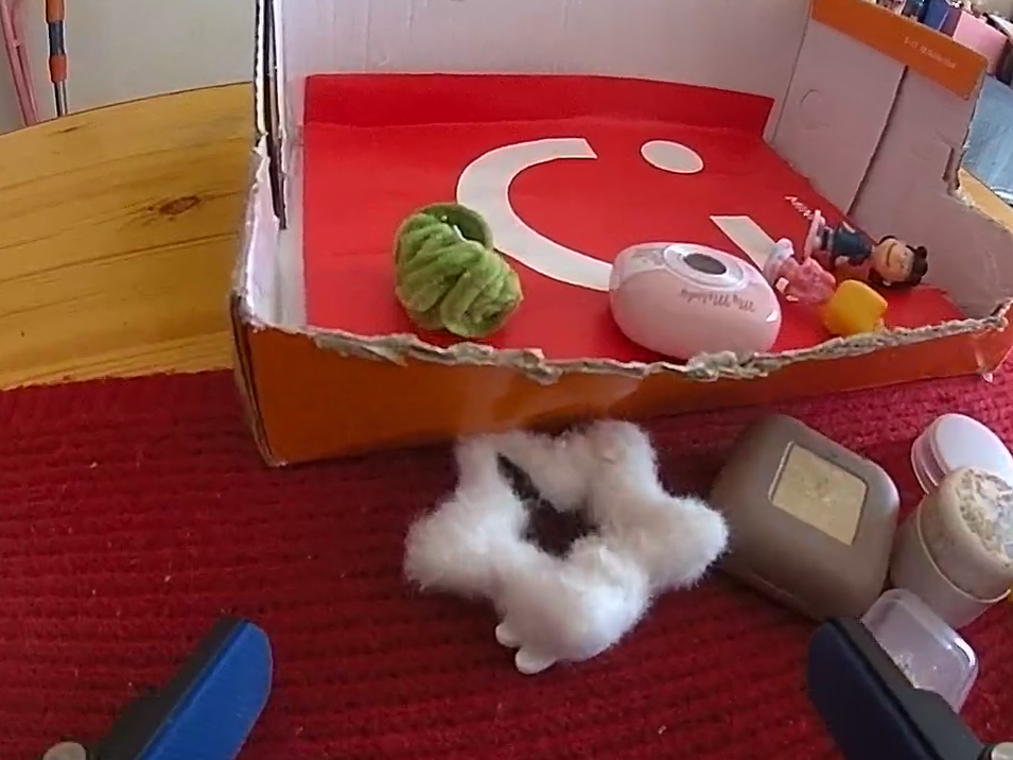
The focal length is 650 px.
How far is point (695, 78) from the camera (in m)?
0.305
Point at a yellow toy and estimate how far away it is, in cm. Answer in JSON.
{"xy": [851, 306], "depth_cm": 20.1}
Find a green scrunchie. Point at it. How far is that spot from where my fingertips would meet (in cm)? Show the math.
Where the fingertips would meet: at (536, 605), depth ≈ 13.1 cm
Green scrunchie: at (452, 272), depth ≈ 16.1 cm
Ahead = object depth - fingertip depth = 16.1 - 13.1 = 3.0 cm
Right of the fingertips ≈ -2.1 cm
Down from the fingertips ≈ -7.6 cm
Total distance = sqrt(ahead^2 + right^2 + down^2) = sqrt(3.0^2 + (-2.1)^2 + (-7.6)^2) = 8.4 cm
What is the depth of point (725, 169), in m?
0.303
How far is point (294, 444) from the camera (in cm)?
14.3
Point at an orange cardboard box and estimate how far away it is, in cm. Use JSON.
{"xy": [366, 403], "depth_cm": 13.3}
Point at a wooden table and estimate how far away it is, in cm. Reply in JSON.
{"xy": [4, 228], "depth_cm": 21.1}
